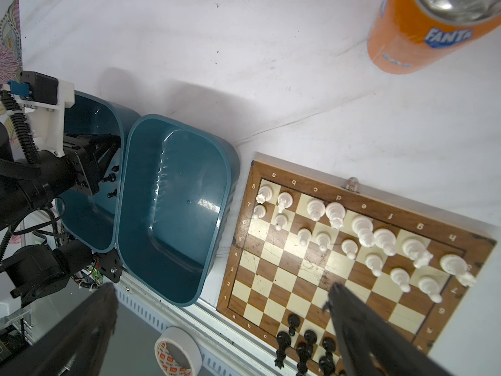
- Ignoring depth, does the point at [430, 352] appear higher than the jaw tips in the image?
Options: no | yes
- no
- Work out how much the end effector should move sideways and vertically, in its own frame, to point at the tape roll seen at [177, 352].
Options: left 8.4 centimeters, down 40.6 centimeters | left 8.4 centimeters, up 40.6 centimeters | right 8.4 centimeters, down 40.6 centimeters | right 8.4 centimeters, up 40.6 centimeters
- left 8.4 centimeters, down 40.6 centimeters
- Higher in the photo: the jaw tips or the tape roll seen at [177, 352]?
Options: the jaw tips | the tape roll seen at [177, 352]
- the jaw tips
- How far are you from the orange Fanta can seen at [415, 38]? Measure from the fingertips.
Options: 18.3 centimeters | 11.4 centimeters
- 18.3 centimeters
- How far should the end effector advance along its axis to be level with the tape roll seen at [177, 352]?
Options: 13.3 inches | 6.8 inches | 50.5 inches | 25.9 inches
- 6.8 inches
